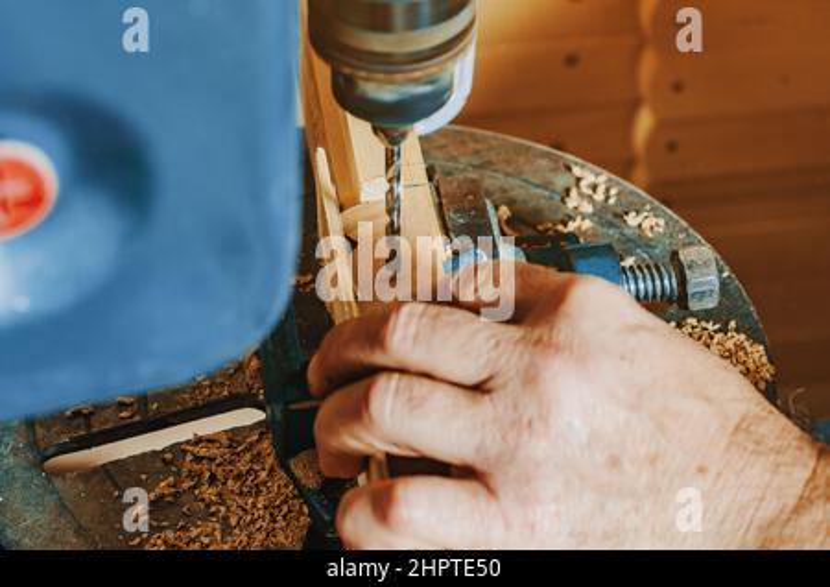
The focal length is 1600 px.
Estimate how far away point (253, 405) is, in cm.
52.6
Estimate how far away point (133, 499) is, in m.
0.507
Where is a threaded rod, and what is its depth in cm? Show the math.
Pixel: (652, 283)
Opposite edges: (622, 275), (679, 288)
Size in pixels = sqrt((679 - 622)**2 + (288 - 275)**2) = 58 px
True size ~ 1.8 cm
Distance from the camera = focal length * true size / size in pixels = 1600 * 1.8 / 58 = 49.7 cm
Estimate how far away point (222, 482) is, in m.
0.517
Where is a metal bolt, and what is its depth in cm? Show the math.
Pixel: (677, 279)
Opposite edges: (622, 281), (720, 279)
Size in pixels = sqrt((720 - 622)**2 + (281 - 279)**2) = 98 px
True size ~ 3.0 cm
Distance from the camera = focal length * true size / size in pixels = 1600 * 3.0 / 98 = 49.0 cm
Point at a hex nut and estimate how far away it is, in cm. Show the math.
Pixel: (698, 277)
Opposite edges: (692, 248), (705, 309)
Size in pixels = sqrt((705 - 692)**2 + (309 - 248)**2) = 62 px
True size ~ 1.9 cm
Distance from the camera = focal length * true size / size in pixels = 1600 * 1.9 / 62 = 49.0 cm
